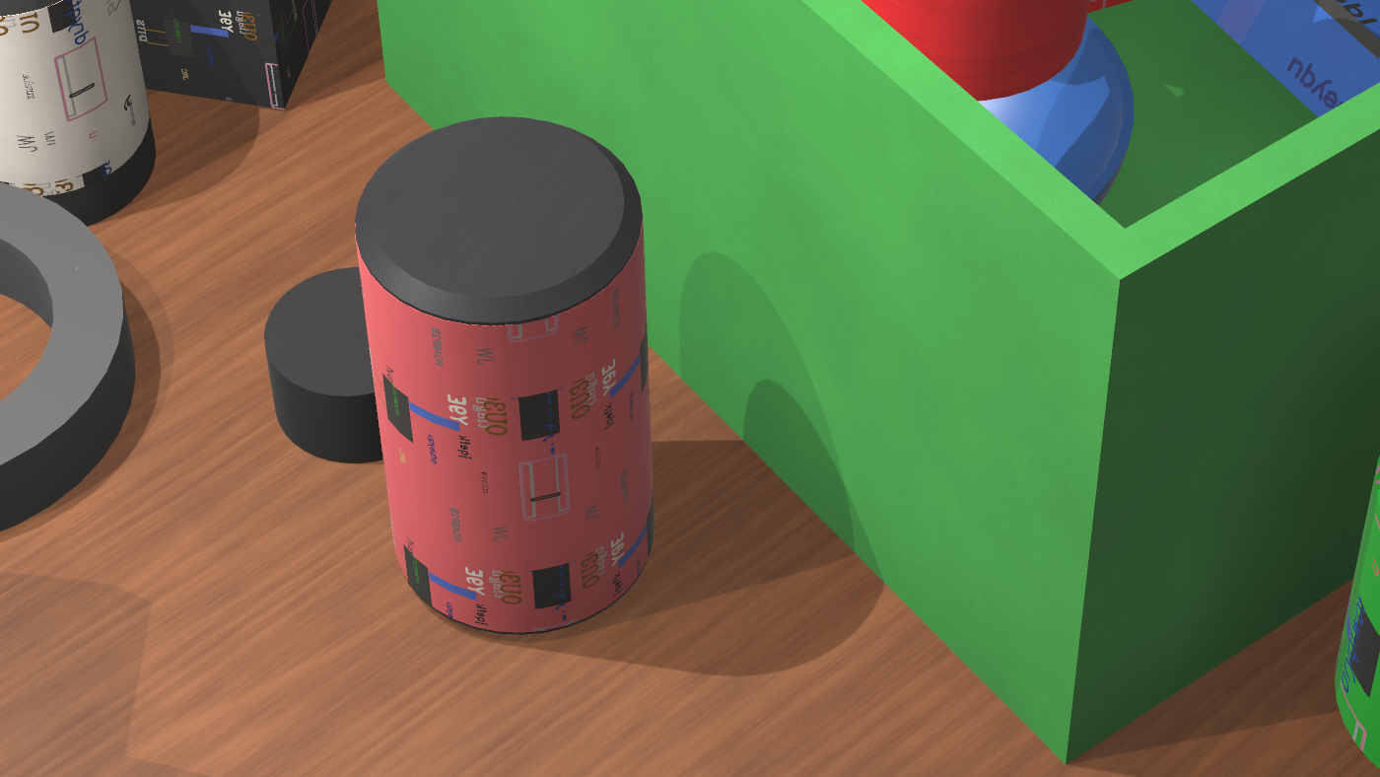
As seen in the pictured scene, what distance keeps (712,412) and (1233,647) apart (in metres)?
0.152

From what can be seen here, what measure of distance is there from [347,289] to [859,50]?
8.00 inches

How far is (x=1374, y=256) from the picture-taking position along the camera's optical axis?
0.771 meters

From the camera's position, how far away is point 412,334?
30.93 inches

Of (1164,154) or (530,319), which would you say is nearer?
(530,319)

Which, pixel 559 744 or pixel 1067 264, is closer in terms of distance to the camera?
pixel 1067 264

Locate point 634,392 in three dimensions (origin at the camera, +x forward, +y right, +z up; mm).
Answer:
(820, -13, -1)

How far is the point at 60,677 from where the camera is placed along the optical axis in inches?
33.75

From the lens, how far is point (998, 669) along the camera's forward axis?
33.14 inches

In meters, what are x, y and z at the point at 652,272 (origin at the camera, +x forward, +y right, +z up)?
(0.903, -0.010, 0.030)

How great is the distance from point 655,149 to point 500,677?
0.137 meters

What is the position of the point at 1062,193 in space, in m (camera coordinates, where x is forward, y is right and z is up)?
(0.725, 0.078, 0.041)

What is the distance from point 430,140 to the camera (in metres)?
0.807

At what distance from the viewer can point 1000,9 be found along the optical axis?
81.2 centimetres

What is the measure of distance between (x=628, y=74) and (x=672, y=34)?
3.4 centimetres

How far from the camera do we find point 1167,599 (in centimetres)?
81.3

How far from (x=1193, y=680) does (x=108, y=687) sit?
0.875ft

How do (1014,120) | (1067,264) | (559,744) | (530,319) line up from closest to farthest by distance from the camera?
(1067,264)
(530,319)
(559,744)
(1014,120)

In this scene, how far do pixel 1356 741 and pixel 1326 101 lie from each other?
0.627 ft

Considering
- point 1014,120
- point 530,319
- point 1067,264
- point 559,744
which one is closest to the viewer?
point 1067,264

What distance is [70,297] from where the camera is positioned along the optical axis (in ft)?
2.985

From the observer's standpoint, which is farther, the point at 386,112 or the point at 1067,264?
the point at 386,112

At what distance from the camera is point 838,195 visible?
0.795 meters
